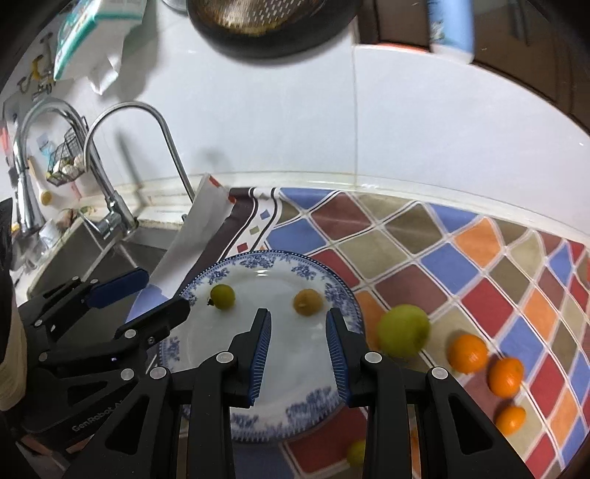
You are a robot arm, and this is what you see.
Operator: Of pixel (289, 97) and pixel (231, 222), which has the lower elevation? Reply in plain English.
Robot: It's pixel (231, 222).
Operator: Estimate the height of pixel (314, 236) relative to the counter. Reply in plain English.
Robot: It's 0.0 centimeters up.
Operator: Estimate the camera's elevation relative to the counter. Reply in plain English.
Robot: The camera is at 21.2 centimeters.
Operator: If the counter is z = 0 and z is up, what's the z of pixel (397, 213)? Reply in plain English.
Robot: It's 2.6 centimeters up.
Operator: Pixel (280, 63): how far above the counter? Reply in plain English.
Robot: It's 22.7 centimeters up.
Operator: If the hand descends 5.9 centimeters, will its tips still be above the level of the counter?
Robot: Yes
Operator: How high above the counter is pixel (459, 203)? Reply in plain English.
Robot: Its height is 4.5 centimeters.
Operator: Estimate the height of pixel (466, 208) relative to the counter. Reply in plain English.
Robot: Its height is 4.4 centimeters.
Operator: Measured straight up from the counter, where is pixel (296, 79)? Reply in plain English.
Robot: It's 20.1 centimeters up.
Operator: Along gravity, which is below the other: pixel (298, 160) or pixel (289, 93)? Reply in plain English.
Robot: Pixel (298, 160) is lower.
